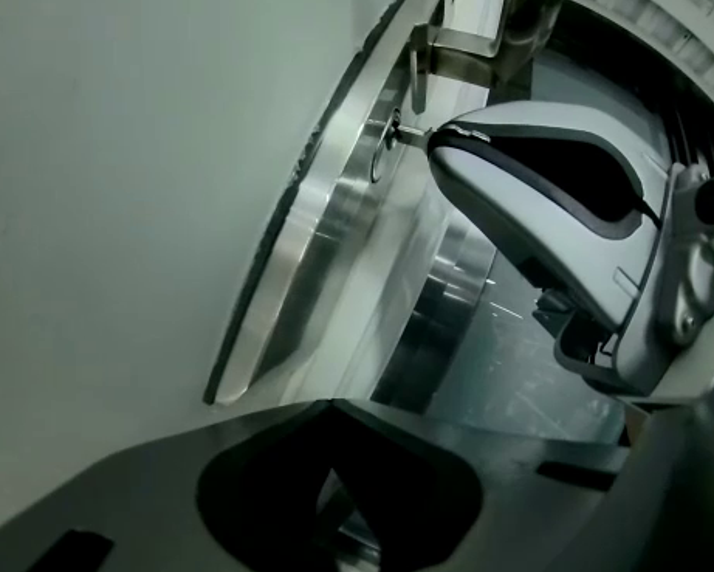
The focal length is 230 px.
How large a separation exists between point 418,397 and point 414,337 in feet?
0.490

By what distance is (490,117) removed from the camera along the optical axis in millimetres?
88

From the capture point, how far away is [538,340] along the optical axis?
49.3cm

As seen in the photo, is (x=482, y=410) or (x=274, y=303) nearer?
(x=274, y=303)

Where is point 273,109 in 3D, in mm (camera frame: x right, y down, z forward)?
(-21, -47, 51)

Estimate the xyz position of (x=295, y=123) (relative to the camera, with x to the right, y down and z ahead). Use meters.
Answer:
(-0.018, -0.049, 0.061)

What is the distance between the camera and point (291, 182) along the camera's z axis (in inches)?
2.78

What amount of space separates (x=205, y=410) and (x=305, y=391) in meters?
0.074

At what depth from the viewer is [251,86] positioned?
41 millimetres

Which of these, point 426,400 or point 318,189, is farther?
point 426,400

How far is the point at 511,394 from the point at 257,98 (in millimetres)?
674

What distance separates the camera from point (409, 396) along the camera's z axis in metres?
0.530

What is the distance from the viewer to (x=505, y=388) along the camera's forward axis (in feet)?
1.629

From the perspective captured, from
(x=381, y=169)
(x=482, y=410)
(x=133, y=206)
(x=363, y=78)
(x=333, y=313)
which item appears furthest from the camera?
(x=482, y=410)

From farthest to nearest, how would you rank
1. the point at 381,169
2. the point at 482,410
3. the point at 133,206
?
1. the point at 482,410
2. the point at 381,169
3. the point at 133,206

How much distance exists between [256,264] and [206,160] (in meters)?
0.036

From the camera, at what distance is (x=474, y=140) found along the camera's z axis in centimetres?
8.4

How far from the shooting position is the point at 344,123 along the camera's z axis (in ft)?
0.240

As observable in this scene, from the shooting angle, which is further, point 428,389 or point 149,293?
point 428,389

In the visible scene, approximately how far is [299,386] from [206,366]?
0.096m

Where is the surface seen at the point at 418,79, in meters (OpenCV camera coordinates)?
(0.039, -0.118, 0.108)

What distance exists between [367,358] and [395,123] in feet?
0.537

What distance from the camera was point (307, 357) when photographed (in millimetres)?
147
